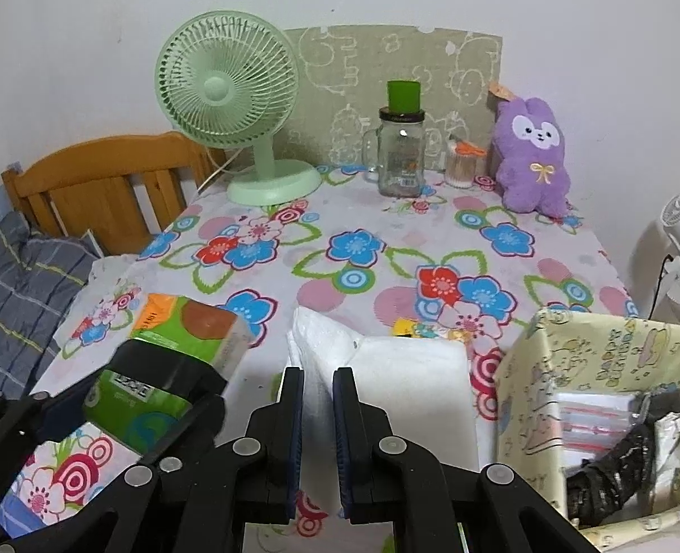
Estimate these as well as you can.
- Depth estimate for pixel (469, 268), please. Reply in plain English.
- The depth of pixel (469, 268) is 15.8 inches.
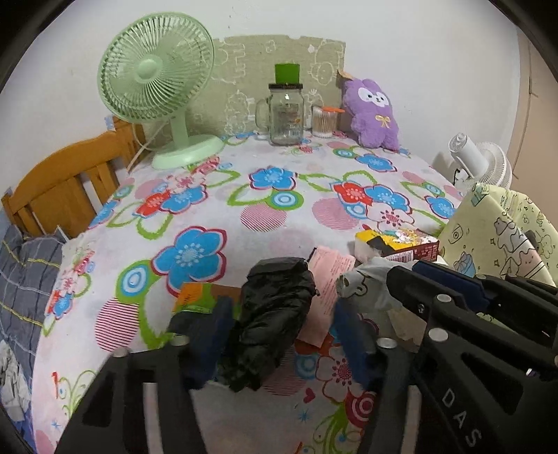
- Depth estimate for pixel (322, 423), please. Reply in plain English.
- The depth of pixel (322, 423) is 3.9 inches.
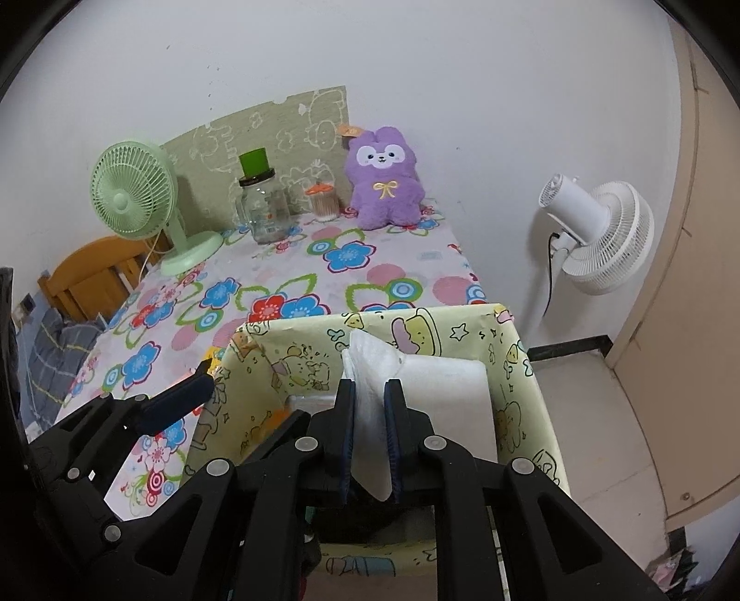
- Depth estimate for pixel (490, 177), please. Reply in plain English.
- The depth of pixel (490, 177) is 22.4 inches.
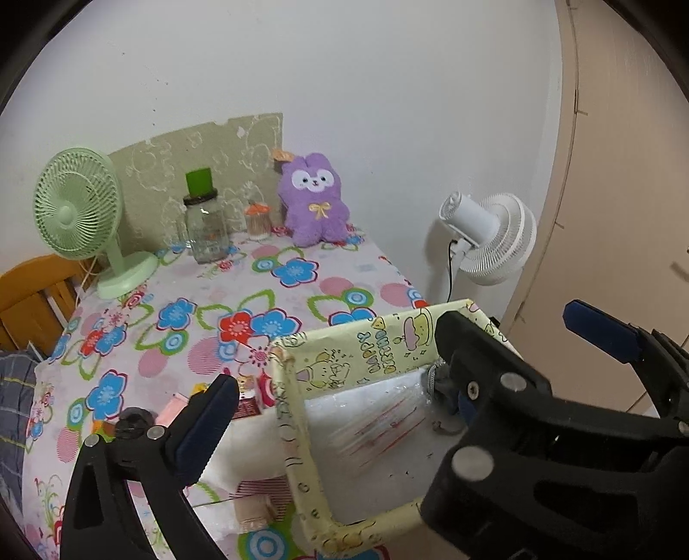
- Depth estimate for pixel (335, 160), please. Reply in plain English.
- The depth of pixel (335, 160) is 23.0 inches.
